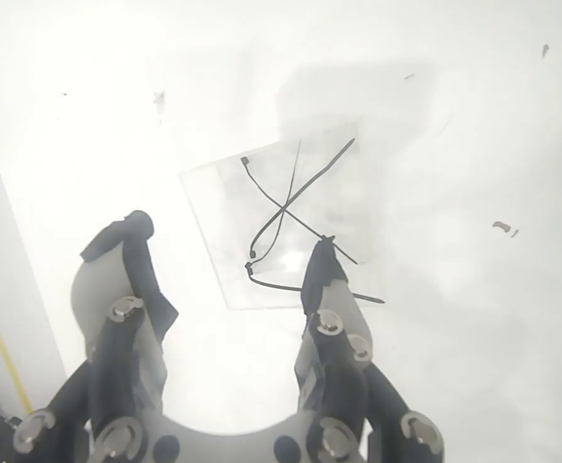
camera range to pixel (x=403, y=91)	6.1in
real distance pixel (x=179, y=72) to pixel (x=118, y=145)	2.8in
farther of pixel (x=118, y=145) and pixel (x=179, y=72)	pixel (x=118, y=145)
